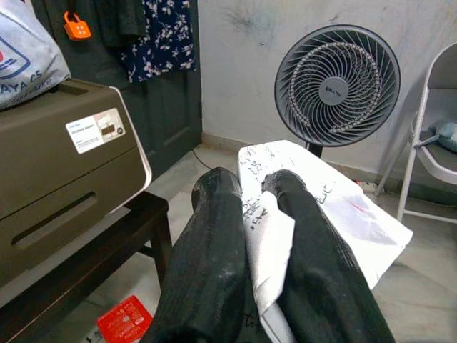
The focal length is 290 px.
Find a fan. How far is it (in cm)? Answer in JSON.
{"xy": [337, 83], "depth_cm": 64.0}
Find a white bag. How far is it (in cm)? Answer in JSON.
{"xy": [33, 67], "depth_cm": 50.9}
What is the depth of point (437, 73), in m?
1.051
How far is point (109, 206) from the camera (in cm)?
53.1
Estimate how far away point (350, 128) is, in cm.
69.2
